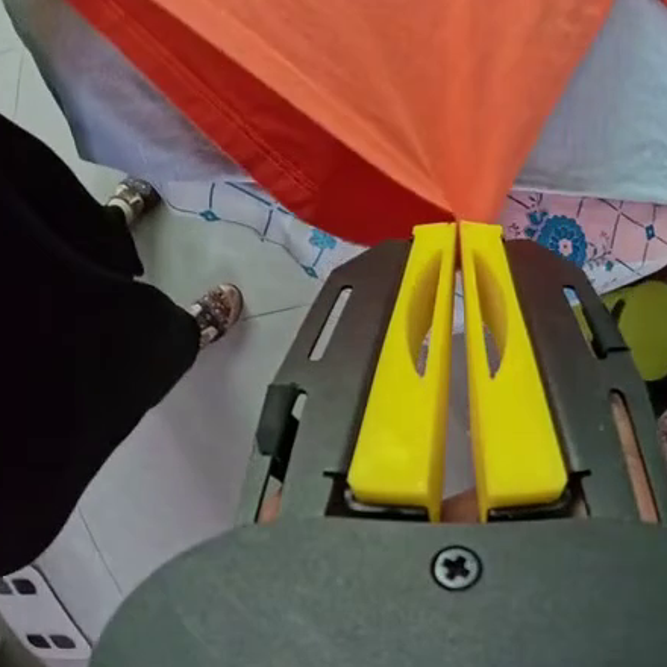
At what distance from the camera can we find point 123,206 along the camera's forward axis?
0.96 metres

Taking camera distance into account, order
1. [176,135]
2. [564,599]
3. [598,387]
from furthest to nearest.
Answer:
[176,135] > [598,387] > [564,599]

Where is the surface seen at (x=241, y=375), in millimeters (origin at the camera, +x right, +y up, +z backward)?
(-244, -112, -1143)

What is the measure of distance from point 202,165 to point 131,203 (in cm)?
86.3

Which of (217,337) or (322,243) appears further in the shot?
(217,337)

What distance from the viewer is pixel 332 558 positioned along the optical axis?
54 mm

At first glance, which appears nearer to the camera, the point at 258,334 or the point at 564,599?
the point at 564,599

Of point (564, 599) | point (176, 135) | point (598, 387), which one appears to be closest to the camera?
point (564, 599)

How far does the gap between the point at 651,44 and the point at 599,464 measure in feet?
1.57

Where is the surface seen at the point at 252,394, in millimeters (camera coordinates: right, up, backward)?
(-217, -163, -1146)

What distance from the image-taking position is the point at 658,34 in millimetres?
280

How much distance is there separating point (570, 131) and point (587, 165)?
0.03 meters

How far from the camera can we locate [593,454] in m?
0.06

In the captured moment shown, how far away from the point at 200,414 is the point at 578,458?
3.803 feet

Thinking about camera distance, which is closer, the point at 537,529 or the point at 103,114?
the point at 537,529

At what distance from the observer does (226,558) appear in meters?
0.06

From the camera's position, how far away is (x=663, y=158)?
0.29 meters

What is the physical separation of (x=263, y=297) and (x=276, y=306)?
43mm

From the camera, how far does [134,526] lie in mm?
1118

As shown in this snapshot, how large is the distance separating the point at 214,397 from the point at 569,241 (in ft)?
3.33

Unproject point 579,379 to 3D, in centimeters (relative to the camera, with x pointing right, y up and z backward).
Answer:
(4.4, -1.0, -6.8)

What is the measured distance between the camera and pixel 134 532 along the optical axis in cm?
111.9

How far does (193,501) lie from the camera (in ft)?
3.70
